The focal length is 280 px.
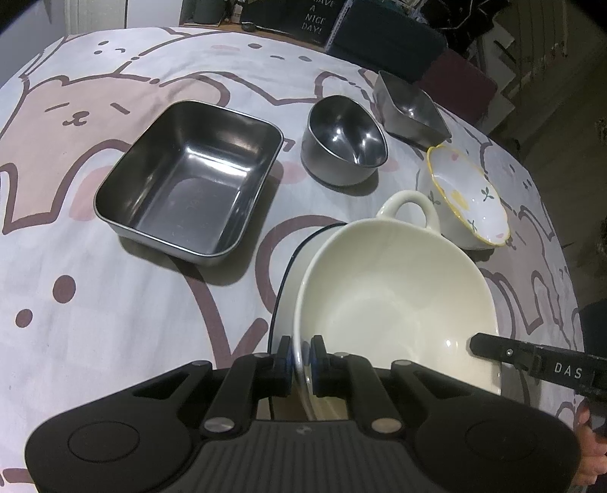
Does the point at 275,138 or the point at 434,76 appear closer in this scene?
the point at 275,138

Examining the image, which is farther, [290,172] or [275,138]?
[290,172]

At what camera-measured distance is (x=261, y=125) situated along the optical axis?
0.696 feet

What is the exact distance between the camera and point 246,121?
0.211m

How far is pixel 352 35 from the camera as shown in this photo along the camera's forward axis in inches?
30.53

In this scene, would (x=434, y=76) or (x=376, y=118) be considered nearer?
(x=376, y=118)

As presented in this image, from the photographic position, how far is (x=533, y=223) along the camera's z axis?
0.446m

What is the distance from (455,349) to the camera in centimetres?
20.2

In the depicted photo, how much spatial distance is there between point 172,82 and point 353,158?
246 mm

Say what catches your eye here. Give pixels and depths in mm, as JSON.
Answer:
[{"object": "ceramic bowl", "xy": [395, 296], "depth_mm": 210}, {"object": "large square steel tray", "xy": [190, 178], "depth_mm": 222}, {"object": "round steel bowl", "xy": [343, 138], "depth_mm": 304}, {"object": "smaller square steel tray", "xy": [412, 108], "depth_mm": 402}]

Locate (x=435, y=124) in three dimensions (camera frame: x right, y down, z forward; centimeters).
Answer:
(20.8, -23.8, 36.1)

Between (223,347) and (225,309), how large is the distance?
0.087 feet

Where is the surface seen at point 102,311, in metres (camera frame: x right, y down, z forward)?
(-0.140, 0.024, 0.161)

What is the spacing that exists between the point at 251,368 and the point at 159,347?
11.1cm

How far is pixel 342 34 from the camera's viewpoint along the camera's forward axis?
777 mm

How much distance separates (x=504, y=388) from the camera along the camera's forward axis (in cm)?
25.4

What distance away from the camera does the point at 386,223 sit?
19.0cm

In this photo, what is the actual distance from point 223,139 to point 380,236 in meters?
0.160
